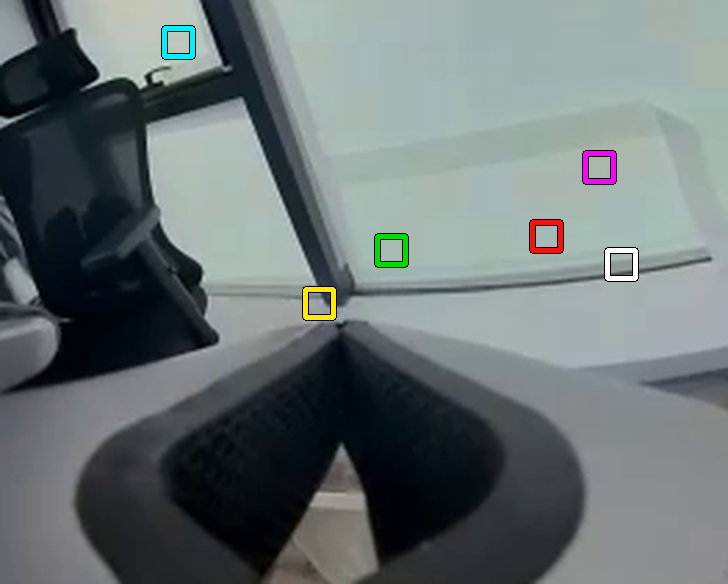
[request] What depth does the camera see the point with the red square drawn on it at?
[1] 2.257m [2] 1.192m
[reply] 2
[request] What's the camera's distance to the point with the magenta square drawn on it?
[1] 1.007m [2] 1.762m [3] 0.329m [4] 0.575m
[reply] 1
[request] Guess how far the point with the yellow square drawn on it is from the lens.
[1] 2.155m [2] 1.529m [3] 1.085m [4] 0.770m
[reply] 2
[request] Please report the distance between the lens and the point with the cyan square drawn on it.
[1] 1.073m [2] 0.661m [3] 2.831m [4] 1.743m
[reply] 1
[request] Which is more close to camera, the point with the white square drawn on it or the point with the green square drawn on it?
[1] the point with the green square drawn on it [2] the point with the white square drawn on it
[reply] 2
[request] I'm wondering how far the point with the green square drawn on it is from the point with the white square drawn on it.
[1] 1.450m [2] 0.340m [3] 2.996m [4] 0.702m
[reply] 4
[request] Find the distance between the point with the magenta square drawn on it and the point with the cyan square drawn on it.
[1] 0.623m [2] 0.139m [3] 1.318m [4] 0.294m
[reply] 3
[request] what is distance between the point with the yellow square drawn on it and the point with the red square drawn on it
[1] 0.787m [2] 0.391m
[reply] 1
